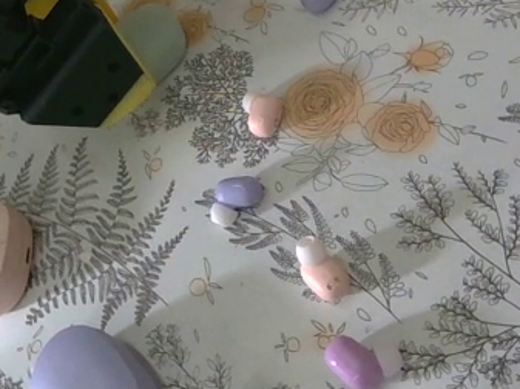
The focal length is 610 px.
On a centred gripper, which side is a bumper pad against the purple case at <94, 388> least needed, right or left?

Right.

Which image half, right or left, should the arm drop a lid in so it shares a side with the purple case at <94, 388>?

Left.

